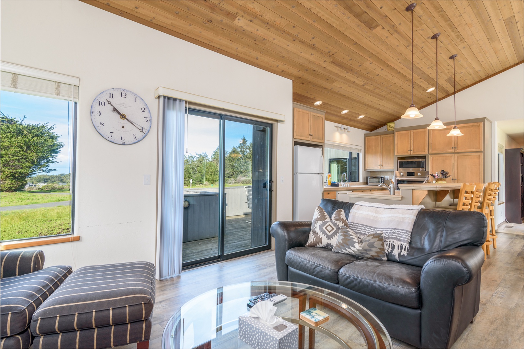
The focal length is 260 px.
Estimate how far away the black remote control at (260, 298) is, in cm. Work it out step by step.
Edges: (247, 306), (275, 293)
Actual span across the view ≈ 19.2 cm
Span in the image = sqrt((275 - 247)^2 + (306 - 293)^2) = 31 px
Depth = focal length * actual span / span in the image = 260 * 19.2 / 31 = 161.0 cm
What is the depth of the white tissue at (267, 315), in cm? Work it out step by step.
Edges: (253, 305), (282, 321)
Actual span across the view ≈ 16.1 cm
Span in the image = sqrt((282 - 253)^2 + (321 - 305)^2) = 33 px
Depth = focal length * actual span / span in the image = 260 * 16.1 / 33 = 126.8 cm
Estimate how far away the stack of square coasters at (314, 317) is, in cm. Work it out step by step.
Edges: (303, 311), (325, 322)
Actual span across the view ≈ 14.0 cm
Span in the image = sqrt((325 - 303)^2 + (322 - 311)^2) = 25 px
Depth = focal length * actual span / span in the image = 260 * 14.0 / 25 = 145.6 cm
